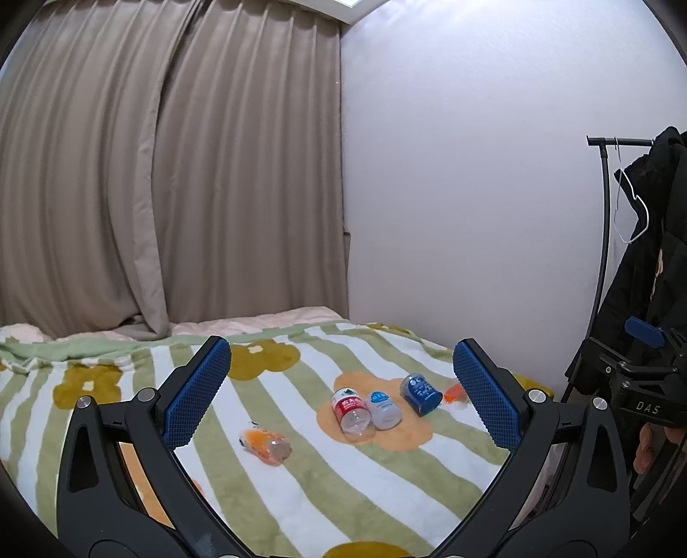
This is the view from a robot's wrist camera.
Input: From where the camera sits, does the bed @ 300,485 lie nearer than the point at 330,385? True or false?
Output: True.
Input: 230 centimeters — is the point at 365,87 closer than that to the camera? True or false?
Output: True.
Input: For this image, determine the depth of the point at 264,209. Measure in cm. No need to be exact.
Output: 111 centimeters.
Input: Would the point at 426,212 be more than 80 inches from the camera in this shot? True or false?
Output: False.
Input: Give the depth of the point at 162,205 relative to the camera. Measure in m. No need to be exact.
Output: 0.88 meters.
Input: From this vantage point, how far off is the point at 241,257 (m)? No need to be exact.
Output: 1.07 meters.
